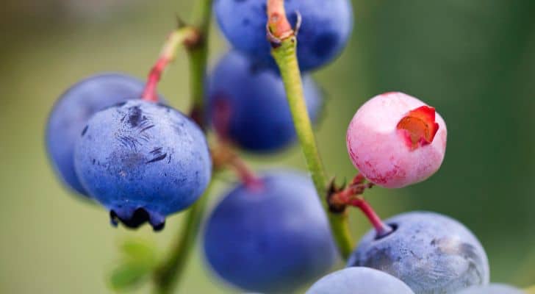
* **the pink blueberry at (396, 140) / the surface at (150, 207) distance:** 1.2 in.
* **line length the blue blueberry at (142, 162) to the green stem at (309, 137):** 0.7 in.
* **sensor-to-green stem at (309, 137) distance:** 5.1 in.
